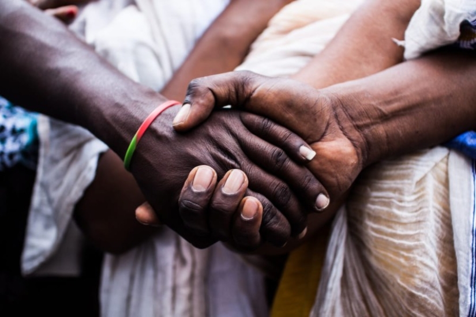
- longest side of the bracelet (cm): 6.4
- depth of the bracelet (cm): 49.5
